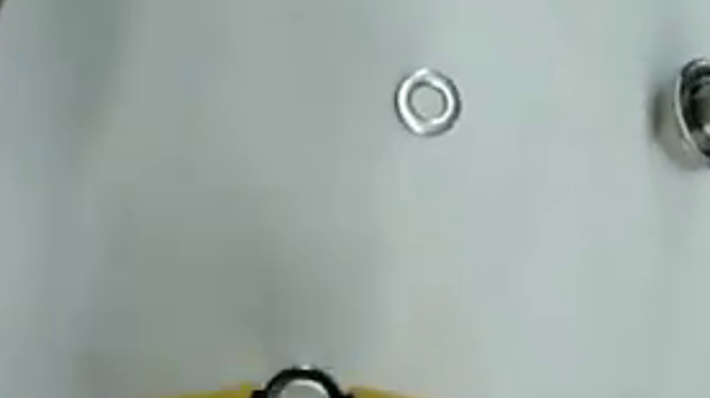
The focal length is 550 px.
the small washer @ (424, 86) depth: 15.2 cm.
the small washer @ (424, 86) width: 1.9 cm.
